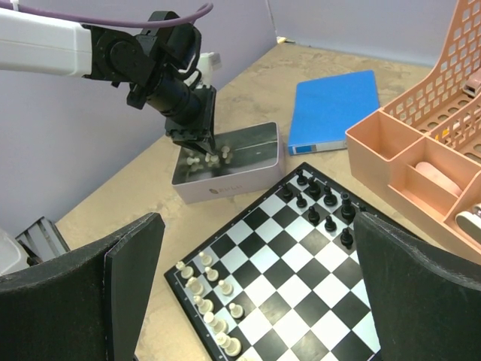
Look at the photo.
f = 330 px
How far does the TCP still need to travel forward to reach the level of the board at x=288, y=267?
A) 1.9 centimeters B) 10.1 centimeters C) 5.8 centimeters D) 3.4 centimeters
B) 10.1 centimeters
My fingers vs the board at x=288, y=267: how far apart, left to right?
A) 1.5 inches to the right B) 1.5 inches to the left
A) 1.5 inches to the right
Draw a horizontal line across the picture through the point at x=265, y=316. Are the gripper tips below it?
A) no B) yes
A) no
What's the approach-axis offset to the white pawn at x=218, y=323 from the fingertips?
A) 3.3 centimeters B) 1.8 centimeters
A) 3.3 centimeters
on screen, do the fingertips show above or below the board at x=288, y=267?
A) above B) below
A) above
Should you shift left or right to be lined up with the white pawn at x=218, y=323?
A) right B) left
B) left
